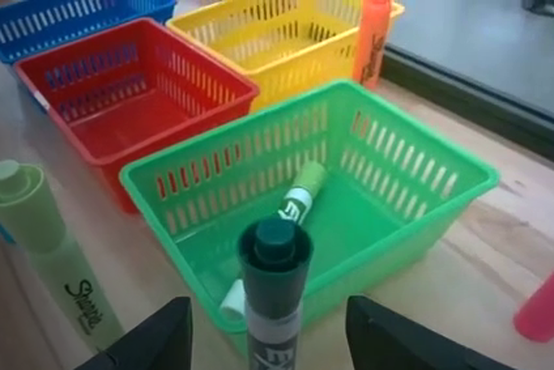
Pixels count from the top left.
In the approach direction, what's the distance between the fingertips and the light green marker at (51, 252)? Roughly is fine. approx. 32 mm
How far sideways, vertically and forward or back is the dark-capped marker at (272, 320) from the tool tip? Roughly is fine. right: 1 mm, then down: 6 mm, then forward: 4 mm
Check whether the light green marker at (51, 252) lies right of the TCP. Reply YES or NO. NO
